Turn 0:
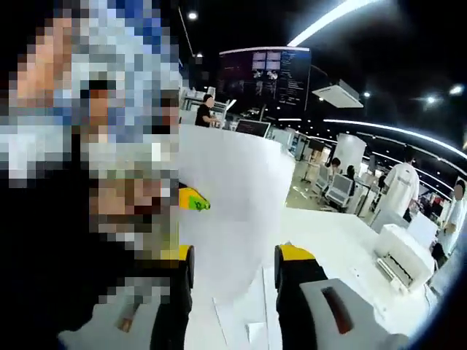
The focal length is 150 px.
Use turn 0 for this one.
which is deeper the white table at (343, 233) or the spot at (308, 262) white table at (343, 233)
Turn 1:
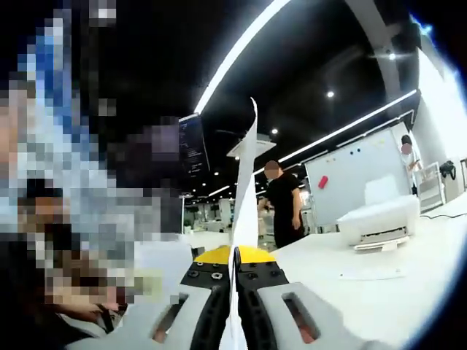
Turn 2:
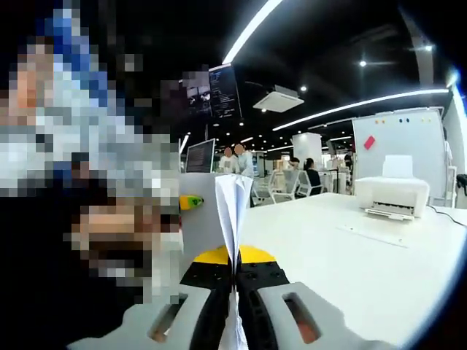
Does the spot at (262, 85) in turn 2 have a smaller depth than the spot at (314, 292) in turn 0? no
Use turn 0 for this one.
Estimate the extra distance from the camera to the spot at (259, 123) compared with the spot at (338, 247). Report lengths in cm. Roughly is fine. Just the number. 32
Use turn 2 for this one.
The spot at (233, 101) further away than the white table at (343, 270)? yes
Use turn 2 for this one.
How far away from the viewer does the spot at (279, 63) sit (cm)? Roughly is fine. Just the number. 211
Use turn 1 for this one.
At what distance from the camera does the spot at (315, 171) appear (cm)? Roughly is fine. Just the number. 124
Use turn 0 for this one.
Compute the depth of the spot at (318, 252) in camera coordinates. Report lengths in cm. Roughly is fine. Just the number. 44
